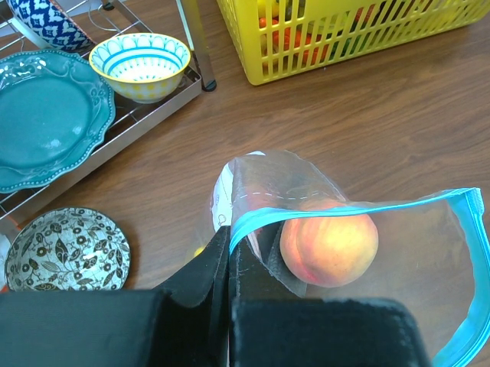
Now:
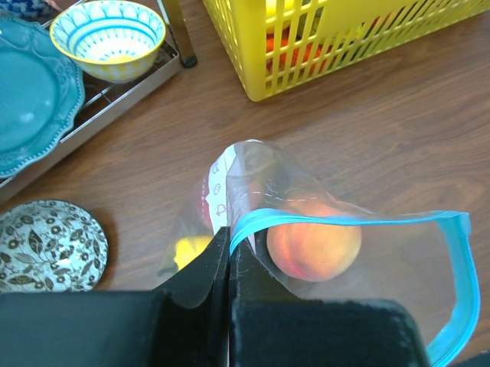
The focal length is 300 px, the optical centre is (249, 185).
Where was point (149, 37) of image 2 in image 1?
[174, 63]
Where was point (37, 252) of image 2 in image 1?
[63, 261]
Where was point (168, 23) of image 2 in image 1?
[192, 49]
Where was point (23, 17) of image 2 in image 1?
[65, 49]
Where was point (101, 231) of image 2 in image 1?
[125, 240]
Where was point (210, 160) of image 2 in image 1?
hidden
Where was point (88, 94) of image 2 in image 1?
[118, 114]
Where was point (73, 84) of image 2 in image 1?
[105, 104]
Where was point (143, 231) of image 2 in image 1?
[164, 242]
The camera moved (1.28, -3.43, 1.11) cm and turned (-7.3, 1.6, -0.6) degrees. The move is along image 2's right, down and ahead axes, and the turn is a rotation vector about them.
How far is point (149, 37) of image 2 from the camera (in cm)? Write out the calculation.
Match in image 1: (174, 63)
Lens distortion: small
Without the rotation = (174, 63) rotated by (7.3, -1.6, 0.6) degrees = (161, 14)
Parallax in y = 14 - 37 = -23 px
Pixels from centre = 14 - 185 = -171 px
Depth = (focal length * move down - pixels from centre * move ahead) / parallax = (300 * (-3.43) - (-171) * 1.11) / (-23) = (-1029 - (-189.81)) / (-23) = -839.19 / (-23) = 36.5 cm
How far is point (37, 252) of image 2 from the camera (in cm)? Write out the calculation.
Match in image 1: (63, 261)
Lens distortion: small
Without the rotation = (63, 261) rotated by (7.3, -1.6, 0.6) degrees = (55, 220)
Parallax in y = 220 - 252 = -32 px
Pixels from centre = 220 - 185 = 35 px
Depth = (focal length * move down - pixels from centre * move ahead) / parallax = (300 * (-3.43) - 35 * 1.11) / (-32) = (-1029 - 38.85) / (-32) = -1067.85 / (-32) = 33.4 cm
